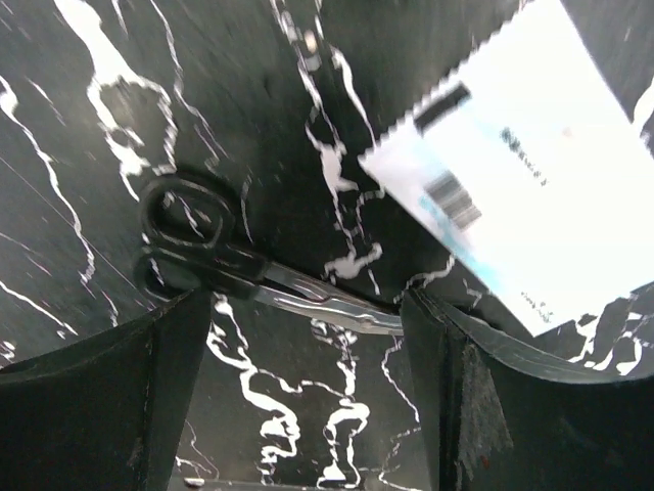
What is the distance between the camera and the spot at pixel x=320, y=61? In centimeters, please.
around 10.4 centimeters

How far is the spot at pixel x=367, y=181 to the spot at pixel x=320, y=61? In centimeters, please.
around 3.7 centimeters

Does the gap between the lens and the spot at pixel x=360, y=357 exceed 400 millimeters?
no

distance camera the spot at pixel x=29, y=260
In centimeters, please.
around 15.9 centimeters

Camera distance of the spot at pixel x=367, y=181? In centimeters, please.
around 12.4 centimeters

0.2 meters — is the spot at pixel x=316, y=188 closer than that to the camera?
yes

